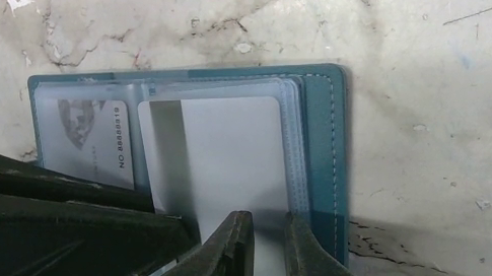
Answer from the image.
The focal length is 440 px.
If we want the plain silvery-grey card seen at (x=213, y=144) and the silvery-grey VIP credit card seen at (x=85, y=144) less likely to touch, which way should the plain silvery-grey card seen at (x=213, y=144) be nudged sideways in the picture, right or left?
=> right
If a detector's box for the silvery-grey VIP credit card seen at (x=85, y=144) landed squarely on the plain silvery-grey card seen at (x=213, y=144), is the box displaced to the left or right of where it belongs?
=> right
